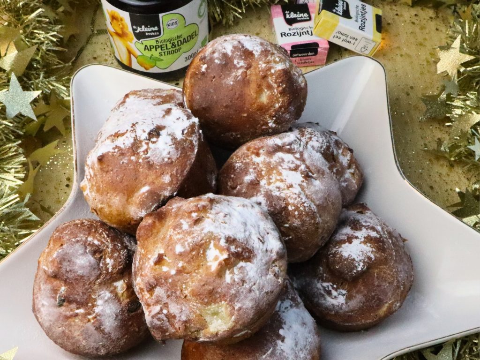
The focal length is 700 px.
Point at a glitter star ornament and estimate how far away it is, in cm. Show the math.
Location: (452, 58)
Opposite edges: (438, 73), (461, 35)
Apparent size = sqrt((461 - 438)^2 + (73 - 35)^2) = 44 px
True size ≈ 2.9 cm
Depth = focal length * true size / apparent size = 700 * 2.9 / 44 = 46.1 cm
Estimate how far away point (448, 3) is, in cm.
50.5
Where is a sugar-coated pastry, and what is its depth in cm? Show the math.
Location: (208, 268)
Opposite edges: (140, 302), (279, 234)
Apparent size = sqrt((279 - 140)^2 + (302 - 234)^2) = 155 px
True size ≈ 7.0 cm
Depth = focal length * true size / apparent size = 700 * 7.0 / 155 = 31.6 cm
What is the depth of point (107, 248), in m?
0.346
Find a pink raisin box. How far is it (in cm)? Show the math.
Location: (299, 33)
Opposite edges: (282, 4), (317, 64)
Apparent size = sqrt((317 - 282)^2 + (64 - 4)^2) = 69 px
True size ≈ 4.8 cm
Depth = focal length * true size / apparent size = 700 * 4.8 / 69 = 48.7 cm
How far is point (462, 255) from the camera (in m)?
0.379
